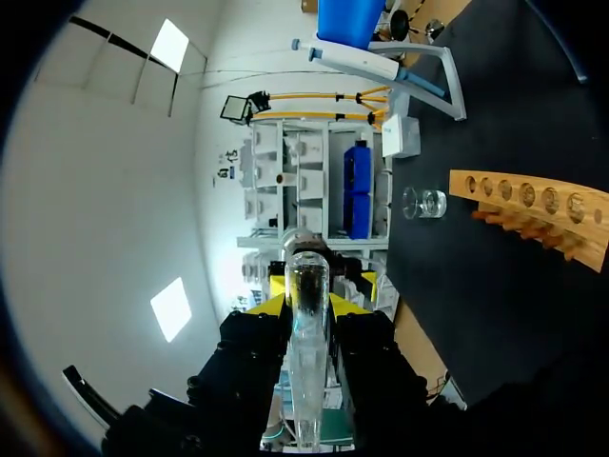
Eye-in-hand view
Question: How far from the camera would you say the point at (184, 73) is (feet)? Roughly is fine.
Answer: 5 feet

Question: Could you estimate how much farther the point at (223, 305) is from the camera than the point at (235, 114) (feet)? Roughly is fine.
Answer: 4 feet

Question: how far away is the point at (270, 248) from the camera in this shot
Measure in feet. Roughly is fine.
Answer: 6 feet

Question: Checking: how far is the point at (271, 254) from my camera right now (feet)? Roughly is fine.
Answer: 7 feet

